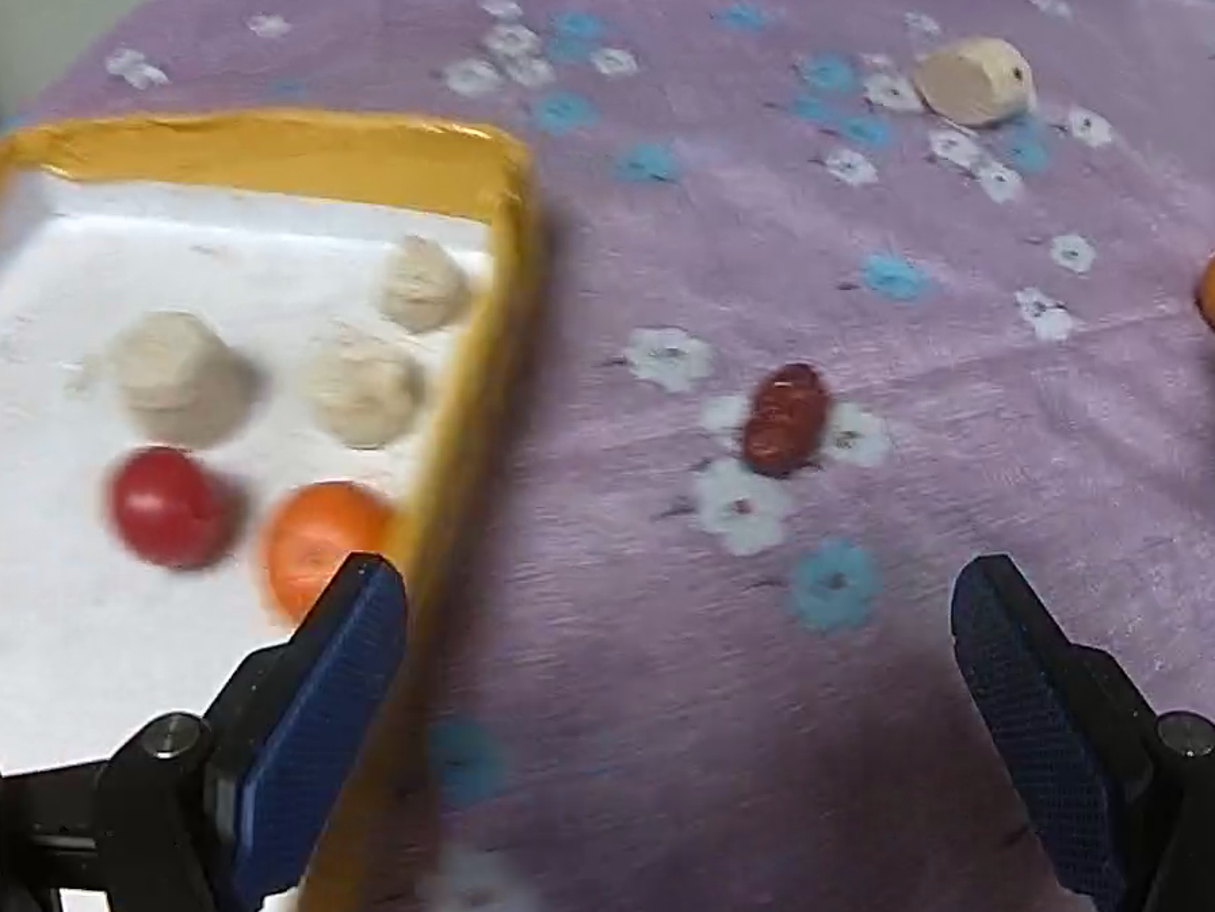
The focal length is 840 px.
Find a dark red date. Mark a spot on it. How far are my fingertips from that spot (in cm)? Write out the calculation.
Where the fingertips would meet: at (677, 556), depth: about 13.1 cm
Dark red date: at (784, 420), depth: about 19.3 cm
Ahead = object depth - fingertip depth = 19.3 - 13.1 = 6.2 cm
Right of the fingertips: about 2.5 cm
Down from the fingertips: about -1.6 cm
Straight-line distance = sqrt(ahead^2 + right^2 + down^2) = sqrt(6.2^2 + 2.5^2 + (-1.6)^2) = 6.9 cm
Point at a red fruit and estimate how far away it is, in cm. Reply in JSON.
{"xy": [167, 504], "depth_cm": 15.9}
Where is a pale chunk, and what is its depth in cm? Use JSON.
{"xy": [974, 81], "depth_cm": 28.4}
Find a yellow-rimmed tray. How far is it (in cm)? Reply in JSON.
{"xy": [493, 359], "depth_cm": 18.6}
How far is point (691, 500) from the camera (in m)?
0.192
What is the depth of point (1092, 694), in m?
0.077
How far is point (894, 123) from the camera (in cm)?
30.0
